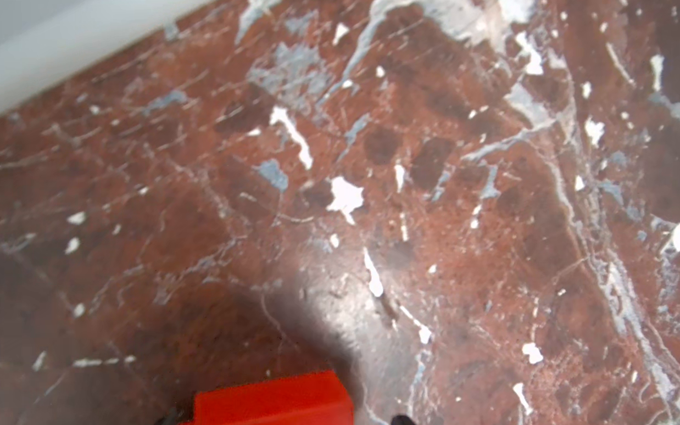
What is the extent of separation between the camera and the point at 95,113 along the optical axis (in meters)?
0.077

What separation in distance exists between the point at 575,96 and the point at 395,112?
59 mm

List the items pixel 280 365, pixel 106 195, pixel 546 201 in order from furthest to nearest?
pixel 546 201 > pixel 280 365 > pixel 106 195

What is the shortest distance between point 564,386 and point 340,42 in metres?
0.128

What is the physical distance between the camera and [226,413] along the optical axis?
83 mm

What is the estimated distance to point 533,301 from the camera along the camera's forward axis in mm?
128

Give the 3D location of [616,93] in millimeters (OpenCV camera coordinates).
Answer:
(83, -34, 129)

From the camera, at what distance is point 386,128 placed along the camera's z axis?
103 millimetres

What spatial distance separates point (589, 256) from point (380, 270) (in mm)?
74

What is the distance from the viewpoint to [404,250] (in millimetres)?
109

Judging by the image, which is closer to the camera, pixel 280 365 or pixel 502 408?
pixel 280 365

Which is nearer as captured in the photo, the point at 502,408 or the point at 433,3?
the point at 433,3

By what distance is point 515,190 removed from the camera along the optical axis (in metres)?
0.120

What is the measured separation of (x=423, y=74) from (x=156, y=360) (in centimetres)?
9.9

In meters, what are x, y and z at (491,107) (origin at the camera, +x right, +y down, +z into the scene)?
(0.041, -0.028, 0.114)

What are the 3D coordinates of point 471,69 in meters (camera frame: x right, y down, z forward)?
(0.035, -0.037, 0.110)

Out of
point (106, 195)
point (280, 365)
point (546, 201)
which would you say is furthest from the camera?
point (546, 201)

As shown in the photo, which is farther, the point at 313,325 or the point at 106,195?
the point at 313,325

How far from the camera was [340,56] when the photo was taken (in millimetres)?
96

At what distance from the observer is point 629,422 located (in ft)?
0.494

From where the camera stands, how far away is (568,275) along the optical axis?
0.132 metres

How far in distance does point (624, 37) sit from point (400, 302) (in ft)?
0.331

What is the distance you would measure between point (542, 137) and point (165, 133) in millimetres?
107
